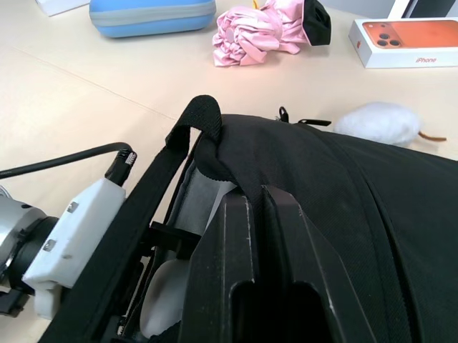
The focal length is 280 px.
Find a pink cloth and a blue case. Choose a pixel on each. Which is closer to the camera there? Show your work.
Pink cloth: pixel (257, 32), depth ≈ 38.5 cm
Blue case: pixel (151, 16), depth ≈ 42.6 cm
Comparison: 38.5 < 42.6
Answer: pink cloth
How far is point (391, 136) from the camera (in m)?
0.297
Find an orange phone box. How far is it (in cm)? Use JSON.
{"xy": [408, 42], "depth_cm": 40.4}
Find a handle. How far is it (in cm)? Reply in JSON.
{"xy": [204, 118], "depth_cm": 13.1}
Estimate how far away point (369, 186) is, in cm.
14.1
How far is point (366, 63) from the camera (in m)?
0.403
